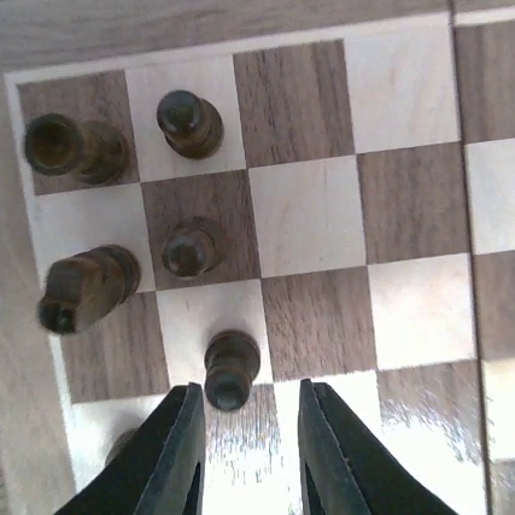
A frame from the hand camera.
1. Sighting down the gripper, is the dark pawn located at (189, 121) within 20 mm of that line?
Nope
